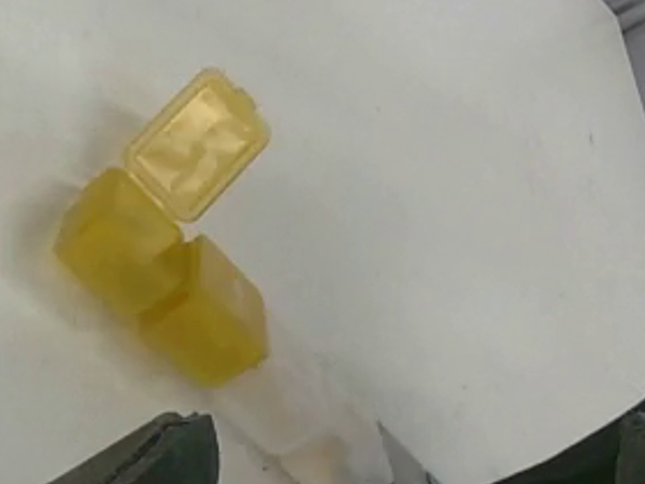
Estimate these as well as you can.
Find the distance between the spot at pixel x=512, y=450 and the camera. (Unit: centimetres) around 40 centimetres
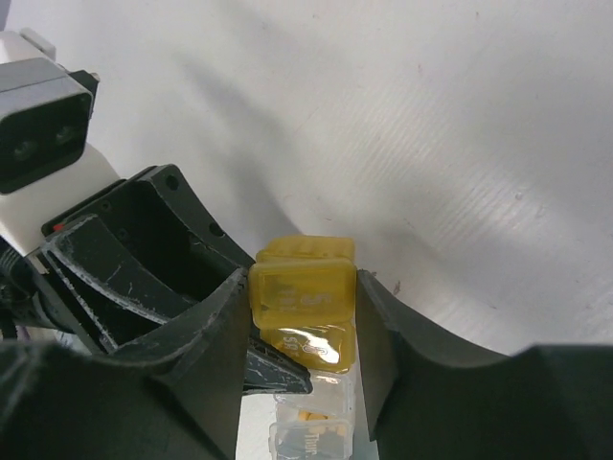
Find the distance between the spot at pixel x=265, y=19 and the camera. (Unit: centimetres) around 26 centimetres
